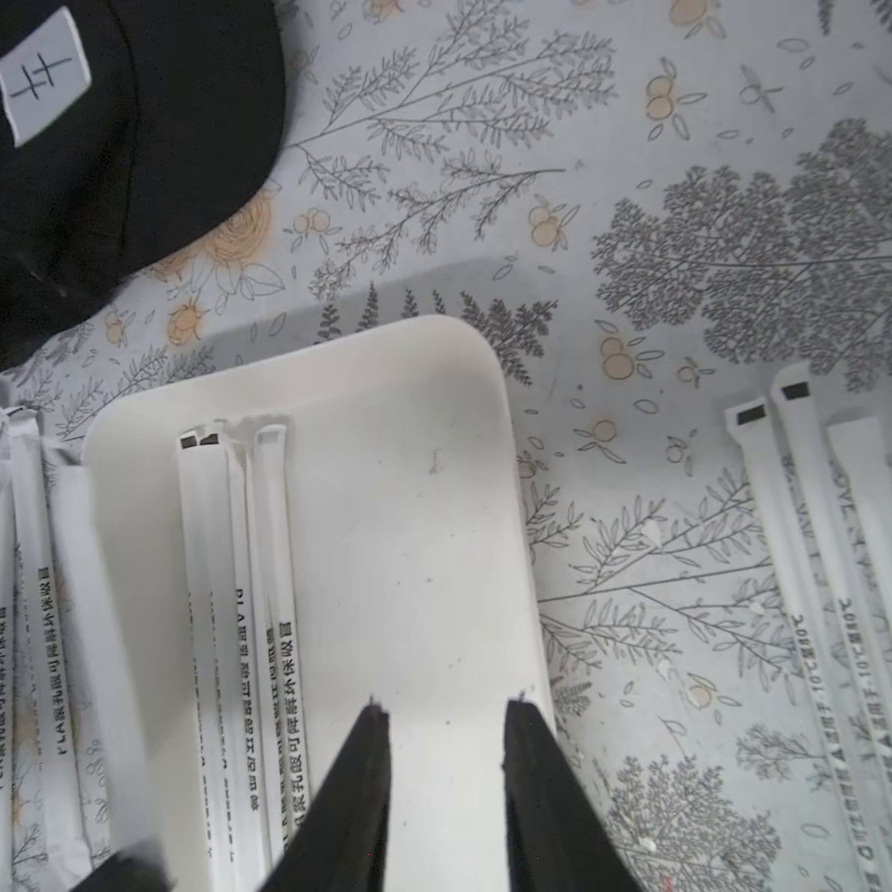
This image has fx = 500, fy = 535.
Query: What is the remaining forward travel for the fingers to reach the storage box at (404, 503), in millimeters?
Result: 118 millimetres
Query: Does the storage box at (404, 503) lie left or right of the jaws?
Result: left
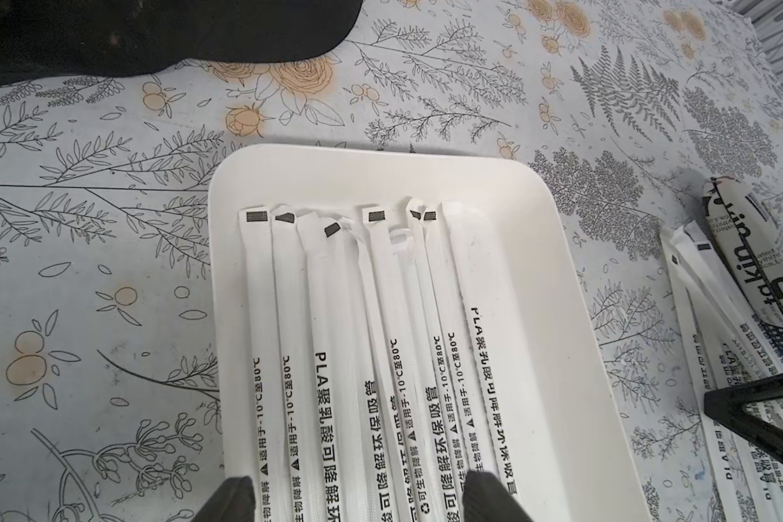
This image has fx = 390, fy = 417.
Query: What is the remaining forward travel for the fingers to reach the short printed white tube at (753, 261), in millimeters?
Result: 215 millimetres
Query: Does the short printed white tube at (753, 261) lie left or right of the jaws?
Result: right
